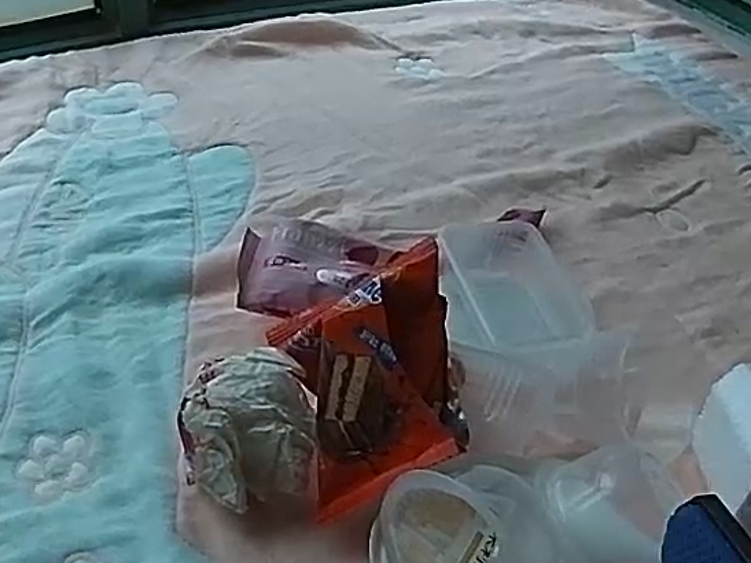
> After mirroring the image left-to-right, which would appear higher, the dark red wrapper located at (301, 261) or the crumpled paper ball?
the dark red wrapper
> A pointer held at the crumpled paper ball should indicate the orange snack wrapper located at (368, 383). Which way in the image does it aim horizontally, left or right?
right
> With image x growing to the right, if the target is the orange snack wrapper located at (368, 383) and the gripper is at the crumpled paper ball, is the error (target x minus gripper x) positive or negative?
positive
